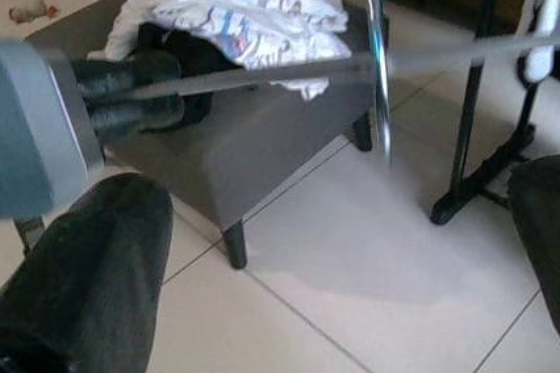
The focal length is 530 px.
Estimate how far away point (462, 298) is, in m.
1.03
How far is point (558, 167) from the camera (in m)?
0.09
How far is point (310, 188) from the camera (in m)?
1.27
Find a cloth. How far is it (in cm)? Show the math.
Position in the image: (264, 21)
Opposite edges: (120, 13), (345, 28)
Apparent size = sqrt((345 - 120)**2 + (28 - 13)**2) = 225 px
Physical size ~ 38.7 cm
Distance from the camera = focal length * physical size / apparent size = 530 * 38.7 / 225 = 91.2 cm
